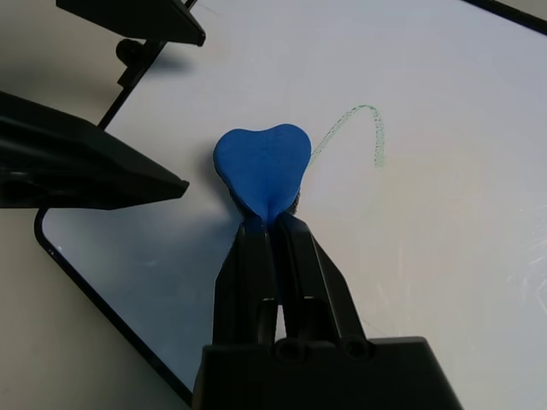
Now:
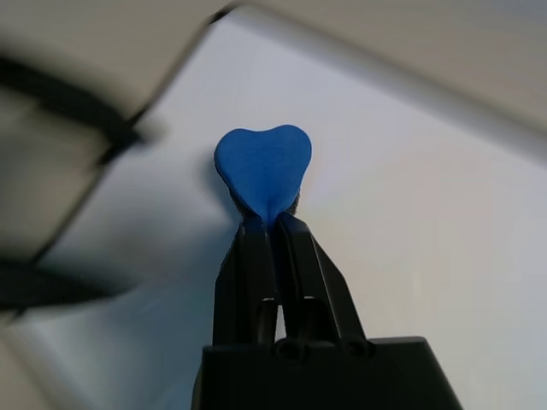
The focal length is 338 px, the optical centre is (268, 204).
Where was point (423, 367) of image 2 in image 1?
on the gripper
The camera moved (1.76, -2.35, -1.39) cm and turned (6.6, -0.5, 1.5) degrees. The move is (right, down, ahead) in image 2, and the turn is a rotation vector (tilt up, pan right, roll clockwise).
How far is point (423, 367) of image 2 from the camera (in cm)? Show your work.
Same point in image 1: it moves with the camera, so can't triangulate
Estimated depth ≈ 6.4 cm
